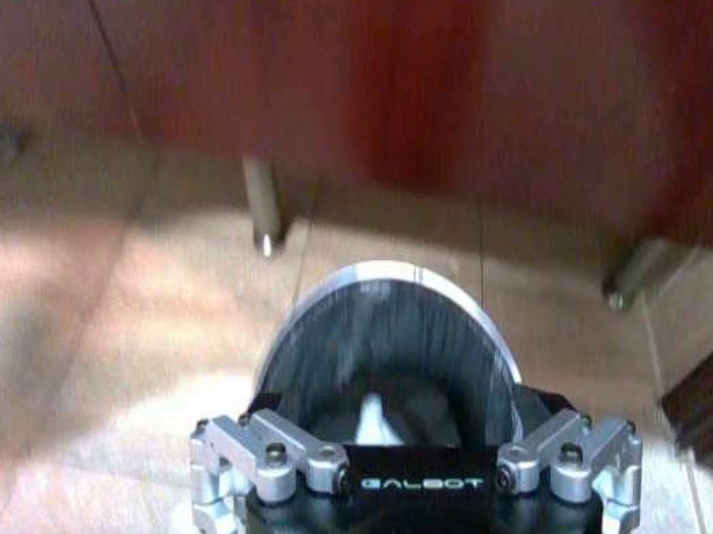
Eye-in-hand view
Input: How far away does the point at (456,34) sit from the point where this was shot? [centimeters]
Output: 42 cm.
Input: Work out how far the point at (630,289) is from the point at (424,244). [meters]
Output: 0.34 m.
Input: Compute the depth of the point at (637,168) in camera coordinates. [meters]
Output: 0.48 m.
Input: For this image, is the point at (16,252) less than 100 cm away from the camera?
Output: Yes.
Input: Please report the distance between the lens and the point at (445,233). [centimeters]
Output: 76 cm.
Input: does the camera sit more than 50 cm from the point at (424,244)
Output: Yes.
